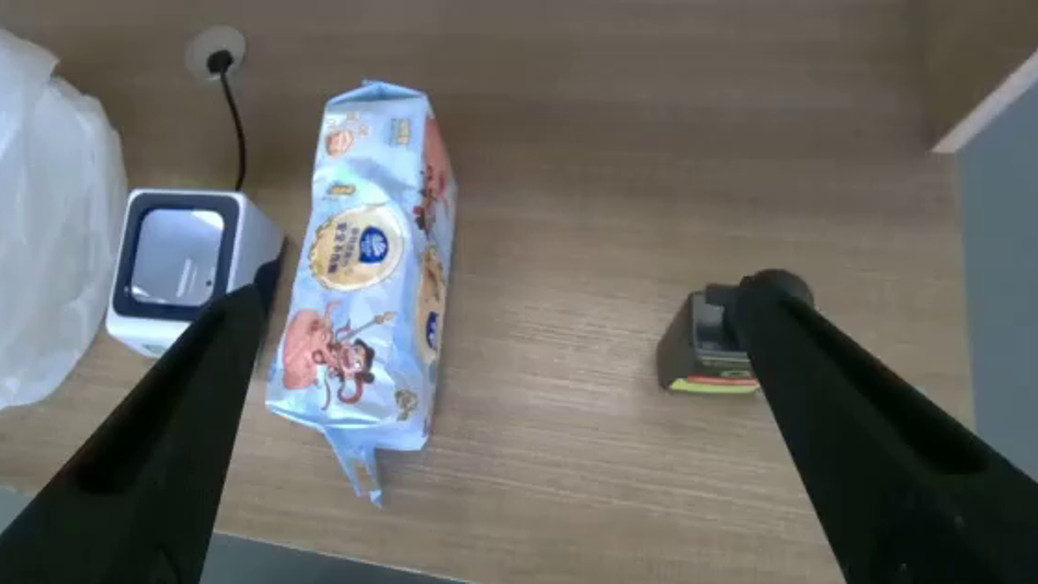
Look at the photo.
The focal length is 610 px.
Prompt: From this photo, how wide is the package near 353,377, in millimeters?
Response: Best guess: 94 millimeters.

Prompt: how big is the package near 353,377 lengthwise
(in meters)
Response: Roughly 0.240 meters at its longest.

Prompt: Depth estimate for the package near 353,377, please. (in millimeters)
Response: That's 329 millimeters.

